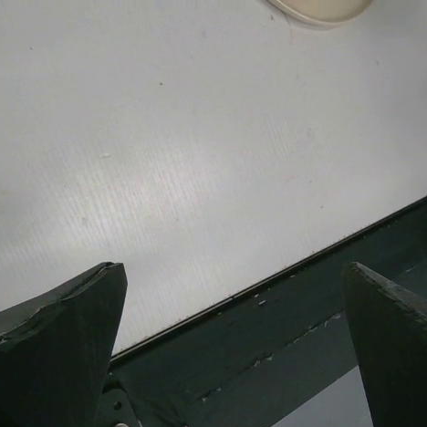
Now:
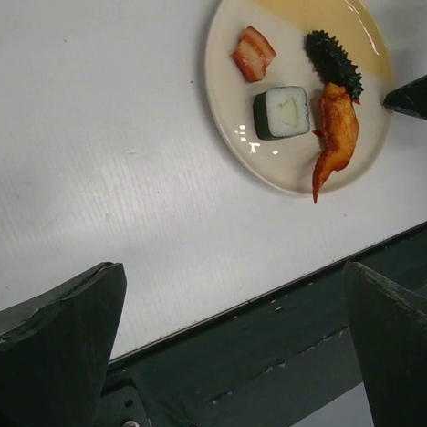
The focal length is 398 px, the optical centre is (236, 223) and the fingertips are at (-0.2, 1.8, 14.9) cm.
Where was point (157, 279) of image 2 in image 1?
[138, 280]
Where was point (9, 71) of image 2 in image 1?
out of view
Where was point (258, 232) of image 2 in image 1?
[237, 228]
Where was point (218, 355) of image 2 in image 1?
[205, 352]
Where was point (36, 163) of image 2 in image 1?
[9, 172]
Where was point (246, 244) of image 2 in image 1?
[226, 240]
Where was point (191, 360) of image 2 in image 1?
[178, 359]
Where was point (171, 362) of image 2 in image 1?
[157, 362]
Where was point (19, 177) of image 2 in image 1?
out of view
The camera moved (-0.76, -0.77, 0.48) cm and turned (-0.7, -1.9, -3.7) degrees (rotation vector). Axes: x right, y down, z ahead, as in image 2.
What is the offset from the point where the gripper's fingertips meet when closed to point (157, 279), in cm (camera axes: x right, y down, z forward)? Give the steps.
In image 1: (138, 280)
Lens distortion: small
Corrected for the turn = (138, 280) rotated by (0.7, 1.9, 3.7) degrees = (149, 269)
Shift in y = 269 - 279 = -10 px
Pixels from centre = 269 - 223 = 46 px
Depth = (focal length * move down - pixels from centre * move ahead) / shift = (398 * (-0.77) - 46 * 0.48) / (-10) = (-306.46 - 22.08) / (-10) = -328.54 / (-10) = 32.9 cm
Right of the camera = (x - centre x) * depth / focal length = (157 - 236) * 32.9 / 398 = -6.5 cm
Down from the camera = (y - centre y) * depth / focal length = (279 - 223) * 32.9 / 398 = 4.6 cm
Offset = (right, down, depth) - fingertips = (-6.5, 4.6, 32.9) - (-0.2, 1.8, 14.9) = (-6.3, 2.8, 18.0) cm
Between the fingers? no
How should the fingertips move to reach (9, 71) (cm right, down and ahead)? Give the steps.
In image 1: out of view, so can't triangulate
Estimated depth ≈ 26.7 cm
Right of the camera ≈ -15.5 cm
Down from the camera ≈ -10.3 cm
Offset = (right, down, depth) - fingertips = (-15.5, -10.3, 26.7) - (-0.2, 1.8, 14.9) = (-15.3, -12.1, 11.8) cm
Between the fingers? no
